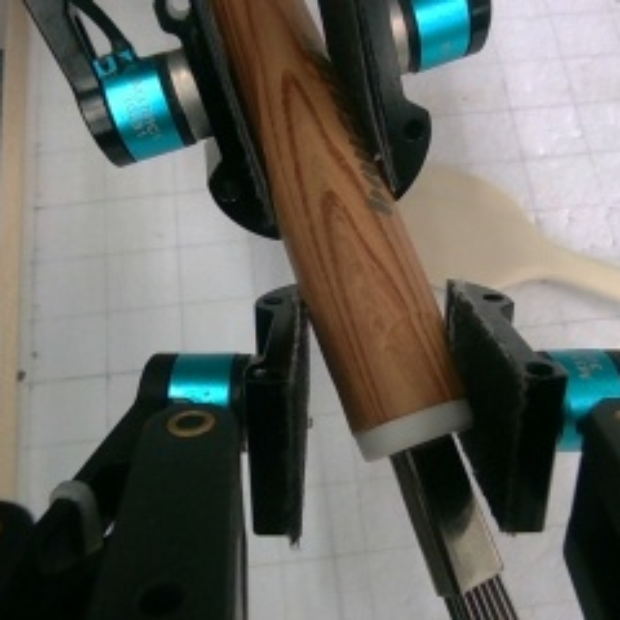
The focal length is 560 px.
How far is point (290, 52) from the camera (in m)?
0.097
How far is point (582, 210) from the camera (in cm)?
18.7
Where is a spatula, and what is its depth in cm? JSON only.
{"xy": [479, 238], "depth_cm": 17.7}
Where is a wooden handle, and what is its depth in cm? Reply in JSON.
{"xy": [360, 275], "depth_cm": 8.4}
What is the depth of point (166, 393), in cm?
7.6
